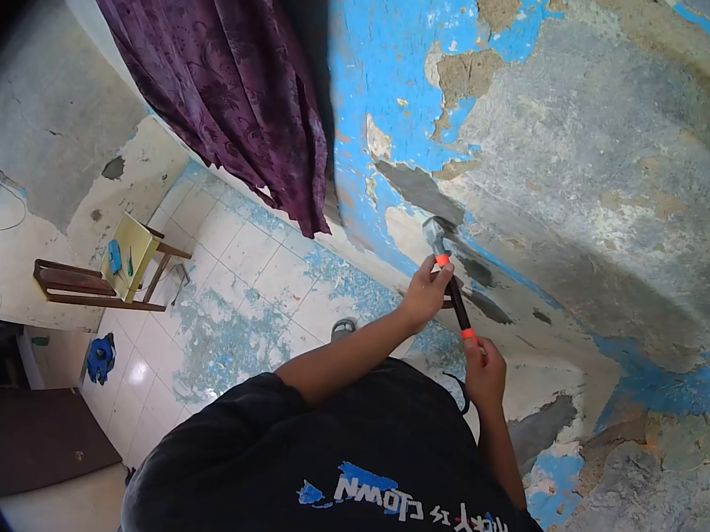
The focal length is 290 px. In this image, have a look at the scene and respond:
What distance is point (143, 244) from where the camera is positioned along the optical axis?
4.126 feet

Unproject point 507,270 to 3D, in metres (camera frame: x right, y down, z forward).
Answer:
(0.285, 0.005, 0.493)

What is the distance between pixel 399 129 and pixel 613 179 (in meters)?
0.26

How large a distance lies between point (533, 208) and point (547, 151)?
0.10 meters

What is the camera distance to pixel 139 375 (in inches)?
61.61

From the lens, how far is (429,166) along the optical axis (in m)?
0.37

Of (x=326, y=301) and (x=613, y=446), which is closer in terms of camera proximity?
(x=613, y=446)

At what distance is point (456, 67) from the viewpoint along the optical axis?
206mm

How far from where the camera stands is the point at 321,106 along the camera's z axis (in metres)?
0.40

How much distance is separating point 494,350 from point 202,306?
1685 mm

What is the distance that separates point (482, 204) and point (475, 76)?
204 millimetres

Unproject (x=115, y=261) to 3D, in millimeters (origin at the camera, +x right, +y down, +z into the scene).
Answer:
(-1407, -55, 1264)

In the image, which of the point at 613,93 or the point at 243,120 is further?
the point at 243,120

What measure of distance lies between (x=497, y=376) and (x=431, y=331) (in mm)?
1070

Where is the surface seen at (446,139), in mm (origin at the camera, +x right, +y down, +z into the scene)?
(104, -149, 305)

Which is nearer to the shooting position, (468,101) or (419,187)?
(468,101)

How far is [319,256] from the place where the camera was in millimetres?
1602

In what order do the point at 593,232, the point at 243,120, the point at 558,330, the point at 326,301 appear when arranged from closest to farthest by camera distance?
the point at 593,232, the point at 243,120, the point at 558,330, the point at 326,301

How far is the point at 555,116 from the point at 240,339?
1.67 meters

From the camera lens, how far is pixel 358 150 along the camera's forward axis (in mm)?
450

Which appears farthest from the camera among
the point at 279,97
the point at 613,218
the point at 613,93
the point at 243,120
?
the point at 243,120

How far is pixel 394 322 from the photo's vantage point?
0.42m

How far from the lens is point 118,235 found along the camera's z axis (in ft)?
4.37
